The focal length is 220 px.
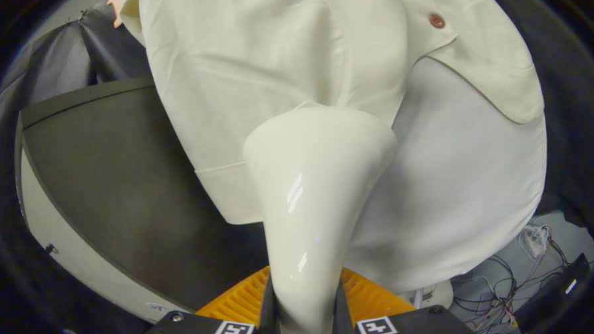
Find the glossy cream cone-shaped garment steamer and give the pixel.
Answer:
(311, 209)

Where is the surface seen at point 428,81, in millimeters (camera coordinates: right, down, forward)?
(119, -93, 160)

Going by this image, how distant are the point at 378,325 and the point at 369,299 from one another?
3.3cm

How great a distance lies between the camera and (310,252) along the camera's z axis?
0.341 feet

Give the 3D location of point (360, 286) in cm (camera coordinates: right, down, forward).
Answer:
(3.5, 7.8, 10.3)

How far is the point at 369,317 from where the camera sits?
2.77 inches

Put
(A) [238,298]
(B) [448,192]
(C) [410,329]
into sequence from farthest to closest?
1. (B) [448,192]
2. (A) [238,298]
3. (C) [410,329]

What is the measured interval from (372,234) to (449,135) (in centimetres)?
12.7

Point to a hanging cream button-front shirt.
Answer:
(275, 44)

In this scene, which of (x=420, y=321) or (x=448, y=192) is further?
(x=448, y=192)

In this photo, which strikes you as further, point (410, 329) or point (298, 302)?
point (298, 302)

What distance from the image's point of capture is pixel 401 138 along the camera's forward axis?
0.568 ft

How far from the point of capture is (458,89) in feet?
0.501

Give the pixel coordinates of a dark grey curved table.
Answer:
[122, 175]

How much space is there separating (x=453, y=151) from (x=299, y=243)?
0.164m

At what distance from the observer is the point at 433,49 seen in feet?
0.496

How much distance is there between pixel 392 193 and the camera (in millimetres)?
176

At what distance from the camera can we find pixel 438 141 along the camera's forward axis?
0.164 meters

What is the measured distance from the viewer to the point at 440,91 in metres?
0.158
